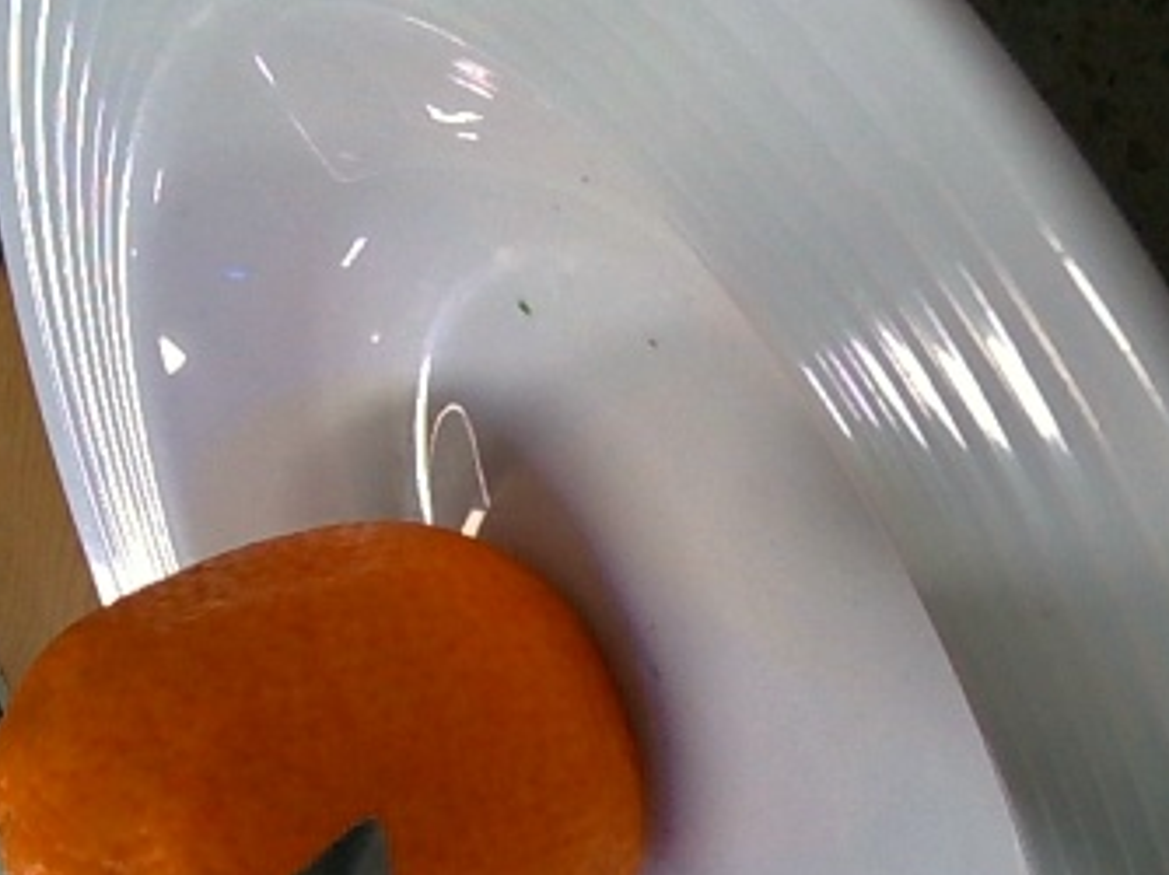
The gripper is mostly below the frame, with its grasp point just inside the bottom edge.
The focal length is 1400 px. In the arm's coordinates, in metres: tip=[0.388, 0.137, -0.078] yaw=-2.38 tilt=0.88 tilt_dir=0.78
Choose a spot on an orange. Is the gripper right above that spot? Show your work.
Orange: pixel (306, 684)
Where the gripper would land: (1064, 711)
Error right in the picture ≈ -0.063 m
Error up in the picture ≈ -0.015 m
Picture right, in the arm's axes = (cos(yaw), sin(yaw)) = (cos(-2.38), sin(-2.38)) = (-0.724, -0.690)
Picture up, in the arm's axes = (-sin(yaw), cos(yaw)) = (0.690, -0.724)
Move = error right × picture right + error up × picture up = -0.063 × (-0.724, -0.690) + (-0.015) × (0.690, -0.724) = (0.035, 0.054) m
Goal = tip + move = (0.388, 0.137) + (0.035, 0.054) = (0.423, 0.191) m
Length of the move = √(0.035² + 0.054²) = 0.064 m
Lined up (within 0.02 m)? 0.064 ≥ 0.02, so no
